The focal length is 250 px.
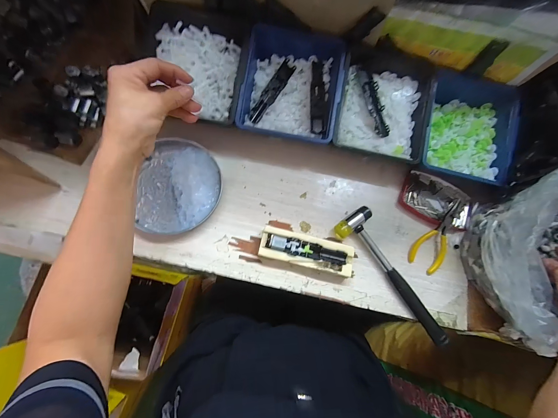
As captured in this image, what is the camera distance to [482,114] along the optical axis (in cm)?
42.3

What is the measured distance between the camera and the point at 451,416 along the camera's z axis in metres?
0.488

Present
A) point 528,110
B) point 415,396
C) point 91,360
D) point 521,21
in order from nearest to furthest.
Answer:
1. point 91,360
2. point 521,21
3. point 528,110
4. point 415,396

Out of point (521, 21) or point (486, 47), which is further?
point (486, 47)

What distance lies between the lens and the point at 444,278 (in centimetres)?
39.4

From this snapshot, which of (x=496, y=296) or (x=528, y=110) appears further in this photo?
(x=528, y=110)

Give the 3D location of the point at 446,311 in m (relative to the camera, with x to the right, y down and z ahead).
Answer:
(0.260, 0.159, 0.382)

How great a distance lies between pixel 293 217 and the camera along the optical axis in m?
0.391

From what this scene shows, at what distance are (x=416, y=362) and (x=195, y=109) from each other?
735 millimetres

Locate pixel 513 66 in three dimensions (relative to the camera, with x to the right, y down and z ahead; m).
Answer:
(0.353, -0.215, 0.370)

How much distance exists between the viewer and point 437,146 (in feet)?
1.363

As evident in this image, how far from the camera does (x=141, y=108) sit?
0.235 metres

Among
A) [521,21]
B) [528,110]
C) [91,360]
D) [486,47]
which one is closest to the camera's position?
[91,360]

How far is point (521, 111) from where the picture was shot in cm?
40.3

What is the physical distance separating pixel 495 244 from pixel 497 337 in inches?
5.52

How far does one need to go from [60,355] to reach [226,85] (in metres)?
0.375

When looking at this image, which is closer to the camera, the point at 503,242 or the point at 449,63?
the point at 503,242

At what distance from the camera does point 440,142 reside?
0.421 meters

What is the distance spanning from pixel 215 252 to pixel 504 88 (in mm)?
537

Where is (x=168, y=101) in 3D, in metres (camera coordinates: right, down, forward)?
(-0.115, -0.111, 0.256)

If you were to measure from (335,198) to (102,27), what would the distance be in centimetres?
50.3

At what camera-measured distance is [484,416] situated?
0.421 meters

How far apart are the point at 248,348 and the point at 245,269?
0.127 meters
